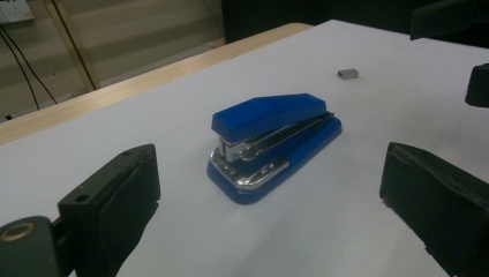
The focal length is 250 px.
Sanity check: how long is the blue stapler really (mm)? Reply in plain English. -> It comes to about 116mm.
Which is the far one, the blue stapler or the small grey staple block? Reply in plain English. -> The small grey staple block lies farther out.
